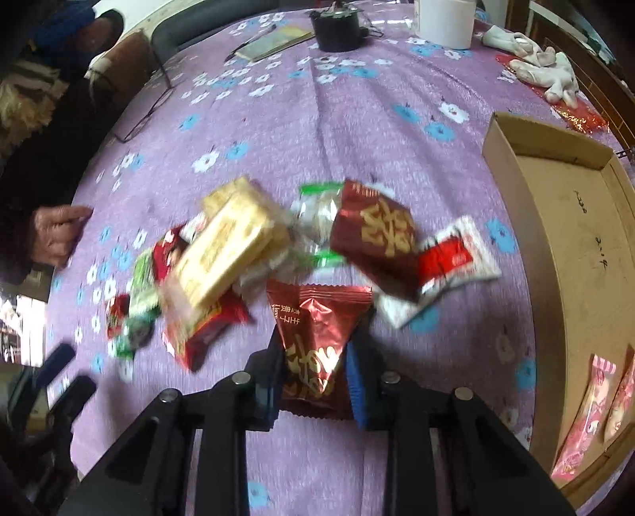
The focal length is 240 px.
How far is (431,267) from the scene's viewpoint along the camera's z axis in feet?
0.37

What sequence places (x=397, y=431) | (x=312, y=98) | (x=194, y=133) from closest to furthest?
(x=397, y=431), (x=312, y=98), (x=194, y=133)

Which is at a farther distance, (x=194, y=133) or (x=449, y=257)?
(x=194, y=133)

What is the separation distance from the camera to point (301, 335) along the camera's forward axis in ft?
0.34

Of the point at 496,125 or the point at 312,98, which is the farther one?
the point at 312,98

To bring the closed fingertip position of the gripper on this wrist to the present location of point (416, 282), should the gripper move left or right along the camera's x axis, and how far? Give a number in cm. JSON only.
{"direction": "right", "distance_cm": 4.6}

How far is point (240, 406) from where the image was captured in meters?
0.07

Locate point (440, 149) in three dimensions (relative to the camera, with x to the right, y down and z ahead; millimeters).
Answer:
(92, -86, 148)

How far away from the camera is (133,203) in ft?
0.66

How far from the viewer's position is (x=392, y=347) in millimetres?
121

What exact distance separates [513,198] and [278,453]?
215mm

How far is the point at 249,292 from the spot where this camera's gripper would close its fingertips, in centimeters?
4.3

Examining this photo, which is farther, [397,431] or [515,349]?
[515,349]

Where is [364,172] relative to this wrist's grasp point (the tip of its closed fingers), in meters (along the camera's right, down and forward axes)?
(0.032, -0.100, 0.024)

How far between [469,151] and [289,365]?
18.8 centimetres

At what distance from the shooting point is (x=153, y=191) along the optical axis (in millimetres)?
196

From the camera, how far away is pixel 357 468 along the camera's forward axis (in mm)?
103

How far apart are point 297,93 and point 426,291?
0.681 feet

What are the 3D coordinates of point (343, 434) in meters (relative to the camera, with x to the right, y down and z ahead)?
(0.016, 0.093, 0.111)

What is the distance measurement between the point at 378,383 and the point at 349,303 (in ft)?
0.14

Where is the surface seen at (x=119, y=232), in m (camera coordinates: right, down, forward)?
(-0.205, -0.036, 0.193)

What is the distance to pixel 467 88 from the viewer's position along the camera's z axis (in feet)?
0.52

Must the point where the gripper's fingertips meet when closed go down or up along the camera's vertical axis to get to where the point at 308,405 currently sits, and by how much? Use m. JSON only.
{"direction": "down", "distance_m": 0.025}

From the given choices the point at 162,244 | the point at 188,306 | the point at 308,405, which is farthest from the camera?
the point at 162,244

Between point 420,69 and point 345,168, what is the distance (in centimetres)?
16.6

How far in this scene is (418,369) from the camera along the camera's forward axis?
0.12 metres

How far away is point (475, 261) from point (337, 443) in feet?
0.41
